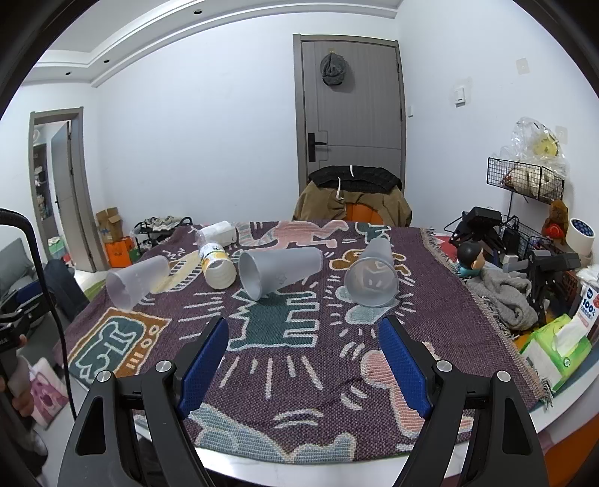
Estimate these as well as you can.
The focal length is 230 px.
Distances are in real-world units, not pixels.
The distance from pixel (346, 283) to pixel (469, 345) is 0.22m.
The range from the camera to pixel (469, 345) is 0.25m.
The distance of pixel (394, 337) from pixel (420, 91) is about 1.75m.
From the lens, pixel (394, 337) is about 0.10m away.
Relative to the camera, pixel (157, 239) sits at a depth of 1.89m.
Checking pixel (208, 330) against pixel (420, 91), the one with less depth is pixel (208, 330).
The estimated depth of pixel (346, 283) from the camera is 0.37m.
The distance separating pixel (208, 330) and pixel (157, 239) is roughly 2.26m.
